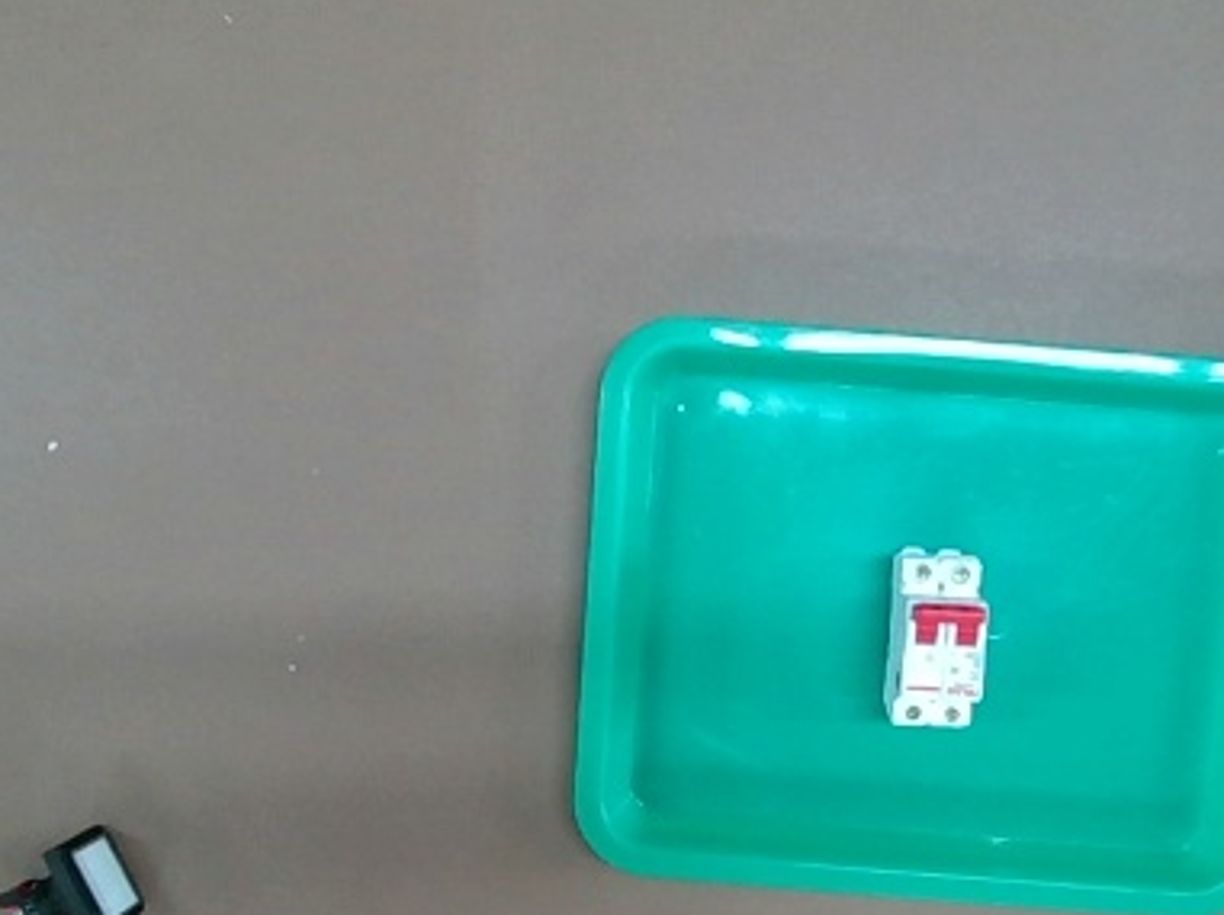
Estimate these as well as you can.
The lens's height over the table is 597 mm.
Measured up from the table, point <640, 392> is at 15 mm.
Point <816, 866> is 24 mm above the table.
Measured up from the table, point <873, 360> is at 18 mm.
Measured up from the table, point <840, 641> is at 0 mm.
